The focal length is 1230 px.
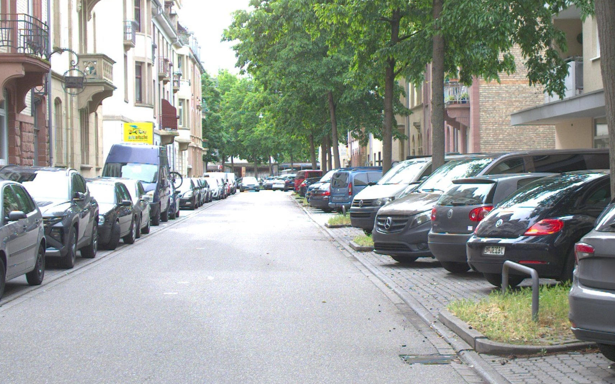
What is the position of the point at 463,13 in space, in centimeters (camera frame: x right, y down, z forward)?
(317, -361, 2496)

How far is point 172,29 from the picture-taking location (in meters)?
77.0

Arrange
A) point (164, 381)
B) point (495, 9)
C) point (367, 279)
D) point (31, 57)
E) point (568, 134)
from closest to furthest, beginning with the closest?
point (164, 381) < point (367, 279) < point (495, 9) < point (31, 57) < point (568, 134)

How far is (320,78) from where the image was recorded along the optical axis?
62538mm

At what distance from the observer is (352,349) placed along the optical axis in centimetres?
1081

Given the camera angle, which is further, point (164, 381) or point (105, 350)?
point (105, 350)

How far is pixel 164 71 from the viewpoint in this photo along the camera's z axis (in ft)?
236

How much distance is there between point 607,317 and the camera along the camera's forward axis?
8760 mm

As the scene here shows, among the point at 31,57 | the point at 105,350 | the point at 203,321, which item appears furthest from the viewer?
the point at 31,57

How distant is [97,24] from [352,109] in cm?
2674

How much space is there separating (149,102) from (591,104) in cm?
3289

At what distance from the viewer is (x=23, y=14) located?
31.5 metres

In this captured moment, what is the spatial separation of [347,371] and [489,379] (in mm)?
1115

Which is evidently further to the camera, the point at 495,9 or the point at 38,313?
the point at 495,9

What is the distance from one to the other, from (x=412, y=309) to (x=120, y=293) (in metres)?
3.89

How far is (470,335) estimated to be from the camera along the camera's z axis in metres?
11.2

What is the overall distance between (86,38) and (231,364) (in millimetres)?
32333

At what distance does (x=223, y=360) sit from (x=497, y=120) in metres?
41.1

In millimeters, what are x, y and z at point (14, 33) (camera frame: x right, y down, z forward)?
(-7229, -3894, 30222)

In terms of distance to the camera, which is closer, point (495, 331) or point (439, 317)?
point (495, 331)

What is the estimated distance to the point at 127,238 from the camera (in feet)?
82.4

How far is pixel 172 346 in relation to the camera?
1096 centimetres

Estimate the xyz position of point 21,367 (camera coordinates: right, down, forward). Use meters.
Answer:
(-2.24, 1.37, 9.59)
